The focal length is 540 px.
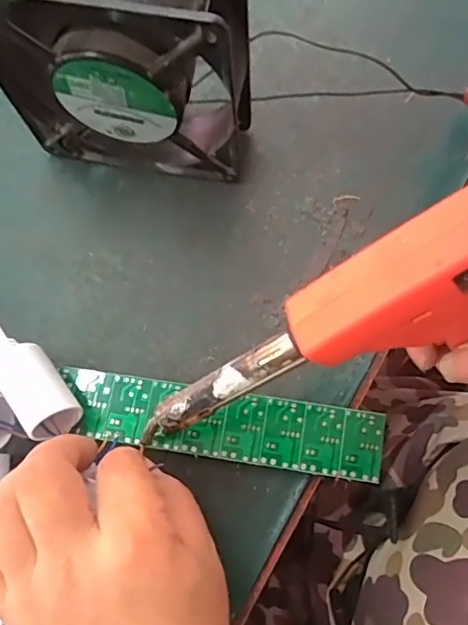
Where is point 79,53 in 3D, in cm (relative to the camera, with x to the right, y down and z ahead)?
(-6.7, -11.1, 25.8)

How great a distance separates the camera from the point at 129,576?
18.7 centimetres

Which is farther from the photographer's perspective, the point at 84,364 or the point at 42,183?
the point at 42,183

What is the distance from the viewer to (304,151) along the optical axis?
1.125 feet

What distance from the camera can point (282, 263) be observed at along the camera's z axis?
0.319m

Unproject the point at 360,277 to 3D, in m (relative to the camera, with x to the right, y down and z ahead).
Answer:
(0.046, -0.011, 0.193)

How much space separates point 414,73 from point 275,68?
8.9 centimetres

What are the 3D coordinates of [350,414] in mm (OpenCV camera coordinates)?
(61, 55, 274)

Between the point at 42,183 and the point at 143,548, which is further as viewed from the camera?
the point at 42,183

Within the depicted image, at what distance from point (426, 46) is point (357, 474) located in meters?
0.269

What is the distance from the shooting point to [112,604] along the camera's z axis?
0.187 m

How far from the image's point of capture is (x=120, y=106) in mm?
285

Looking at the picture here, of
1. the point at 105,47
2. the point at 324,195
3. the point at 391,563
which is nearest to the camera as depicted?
the point at 105,47

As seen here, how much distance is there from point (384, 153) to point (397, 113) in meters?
0.029

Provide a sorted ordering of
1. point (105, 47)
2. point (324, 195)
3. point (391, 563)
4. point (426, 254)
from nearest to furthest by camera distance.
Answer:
1. point (426, 254)
2. point (105, 47)
3. point (391, 563)
4. point (324, 195)

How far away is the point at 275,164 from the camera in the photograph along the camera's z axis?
34.1 cm

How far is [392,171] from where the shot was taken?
0.340 metres

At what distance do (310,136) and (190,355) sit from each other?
0.506ft

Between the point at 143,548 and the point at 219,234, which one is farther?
the point at 219,234

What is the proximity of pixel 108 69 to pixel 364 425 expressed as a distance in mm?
208

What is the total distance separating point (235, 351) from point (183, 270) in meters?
0.058

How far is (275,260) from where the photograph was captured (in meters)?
0.320

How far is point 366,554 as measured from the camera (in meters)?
0.335
